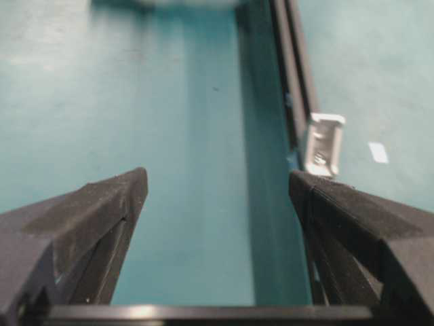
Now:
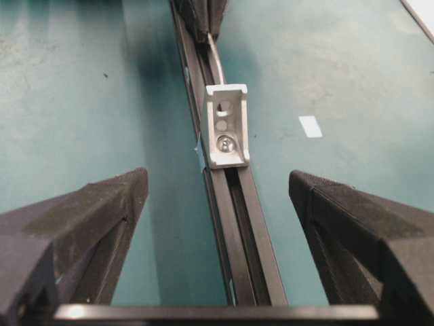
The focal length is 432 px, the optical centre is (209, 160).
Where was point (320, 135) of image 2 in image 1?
[385, 160]
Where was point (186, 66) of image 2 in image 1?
[288, 93]
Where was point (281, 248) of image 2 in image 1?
hidden
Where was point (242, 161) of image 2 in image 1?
[329, 173]
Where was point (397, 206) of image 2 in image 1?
on the gripper
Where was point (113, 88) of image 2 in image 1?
[221, 100]
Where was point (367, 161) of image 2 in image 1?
[422, 188]
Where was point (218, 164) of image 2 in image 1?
[312, 173]
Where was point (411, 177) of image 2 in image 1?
out of view
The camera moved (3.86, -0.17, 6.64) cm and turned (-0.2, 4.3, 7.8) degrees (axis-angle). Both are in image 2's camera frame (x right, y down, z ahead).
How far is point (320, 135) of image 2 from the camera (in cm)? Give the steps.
In image 1: (385, 160)
Lens distortion: small
With the camera's turn undone = (385, 160) rotated by (0.2, -4.3, -7.8) degrees = (347, 137)
Parallax in x = 347 − 320 = 27 px
Pixels from centre = 347 − 209 = 138 px
Depth = (focal length × move right − pixels from centre × move ahead) / parallax = (432 × 3.86 − 138 × 6.64) / 27 = (1667.52 − 916.32) / 27 = 751.2 / 27 = 27.8 cm
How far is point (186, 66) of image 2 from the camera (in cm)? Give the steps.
In image 1: (288, 93)
Lens distortion: small
With the camera's turn undone = (288, 93) rotated by (0.2, -4.3, -7.8) degrees = (245, 84)
Parallax in x = 245 − 186 = 59 px
Pixels from centre = 245 − 209 = 36 px
Depth = (focal length × move right − pixels from centre × move ahead) / parallax = (432 × 3.86 − 36 × 6.64) / 59 = (1667.52 − 239.04) / 59 = 1428.48 / 59 = 24.2 cm
